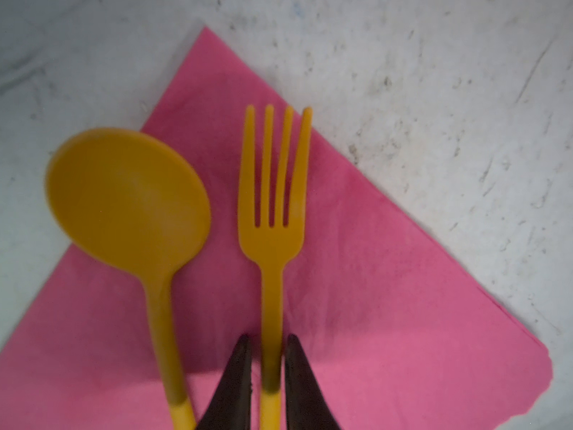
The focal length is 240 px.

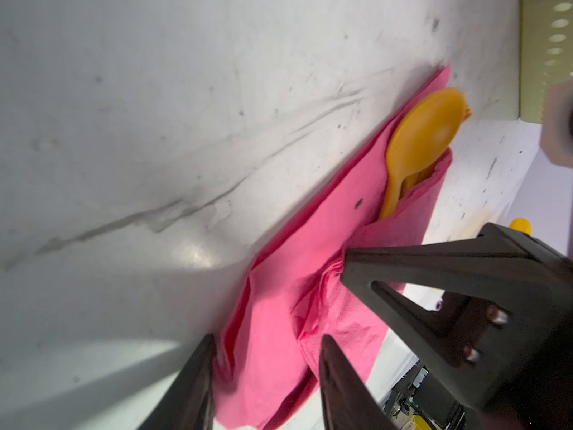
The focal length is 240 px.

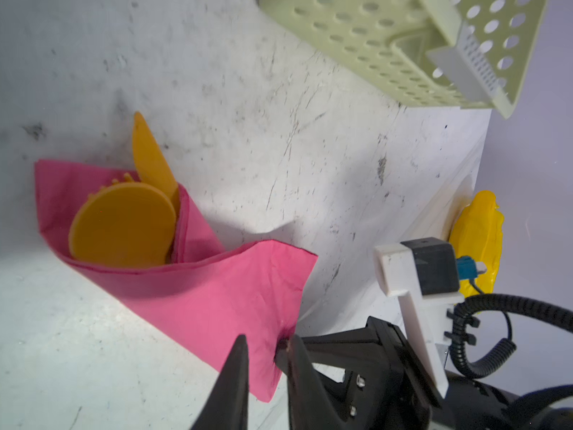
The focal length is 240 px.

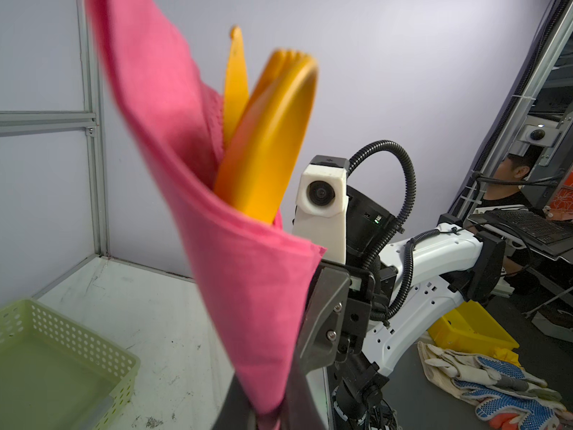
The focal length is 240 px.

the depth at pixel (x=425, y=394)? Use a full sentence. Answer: The picture puts pixel (x=425, y=394) at a depth of 61.4cm.
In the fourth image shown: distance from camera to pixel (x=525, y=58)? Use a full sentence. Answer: The distance from the camera to pixel (x=525, y=58) comes out to 56.5cm.
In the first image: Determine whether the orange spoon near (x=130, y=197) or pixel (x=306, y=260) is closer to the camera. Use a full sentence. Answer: Out of the orange spoon near (x=130, y=197) and pixel (x=306, y=260), closest to the camera is the orange spoon near (x=130, y=197).
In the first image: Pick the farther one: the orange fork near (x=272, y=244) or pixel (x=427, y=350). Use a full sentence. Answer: Between the orange fork near (x=272, y=244) and pixel (x=427, y=350), the more distant from the lens is pixel (x=427, y=350).
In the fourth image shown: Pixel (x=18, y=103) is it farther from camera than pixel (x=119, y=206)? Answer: nope
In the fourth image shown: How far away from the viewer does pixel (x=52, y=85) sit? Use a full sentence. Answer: In camera coordinates, pixel (x=52, y=85) has a depth of 49.5cm.
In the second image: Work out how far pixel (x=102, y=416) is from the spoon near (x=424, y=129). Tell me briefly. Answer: Straight-line distance, pixel (x=102, y=416) to the spoon near (x=424, y=129): 17.0cm.
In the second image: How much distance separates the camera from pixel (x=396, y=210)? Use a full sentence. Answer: In camera coordinates, pixel (x=396, y=210) has a depth of 14.3cm.
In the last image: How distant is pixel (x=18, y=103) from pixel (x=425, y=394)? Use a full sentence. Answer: The actual distance between pixel (x=425, y=394) and pixel (x=18, y=103) is close to 107.3cm.
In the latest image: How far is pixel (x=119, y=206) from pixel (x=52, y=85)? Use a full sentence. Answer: The distance separating pixel (x=119, y=206) and pixel (x=52, y=85) is roughly 33.0cm.
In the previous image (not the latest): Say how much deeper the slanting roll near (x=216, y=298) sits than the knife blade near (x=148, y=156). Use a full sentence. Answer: Along the optical axis, the slanting roll near (x=216, y=298) lies beyond the knife blade near (x=148, y=156) by 3.5cm.
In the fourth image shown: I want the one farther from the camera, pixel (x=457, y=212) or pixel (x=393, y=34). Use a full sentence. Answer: Seen from the camera, of pixel (x=457, y=212) and pixel (x=393, y=34) the further one is pixel (x=457, y=212).
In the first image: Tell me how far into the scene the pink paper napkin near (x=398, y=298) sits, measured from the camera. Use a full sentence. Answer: The distance from the camera to the pink paper napkin near (x=398, y=298) comes out to 10.1cm.
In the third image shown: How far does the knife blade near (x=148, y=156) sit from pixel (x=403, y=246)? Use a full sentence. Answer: A string stretched from pixel (x=403, y=246) to the knife blade near (x=148, y=156) would measure 16.8cm.
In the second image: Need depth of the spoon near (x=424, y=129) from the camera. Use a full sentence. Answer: The camera is separated from the spoon near (x=424, y=129) by 12.4cm.
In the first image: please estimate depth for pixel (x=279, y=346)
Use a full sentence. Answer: Measured from the camera, pixel (x=279, y=346) is 9.0cm away.
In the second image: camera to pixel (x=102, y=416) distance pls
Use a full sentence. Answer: From where the picture was taken, pixel (x=102, y=416) is about 7.6cm away.
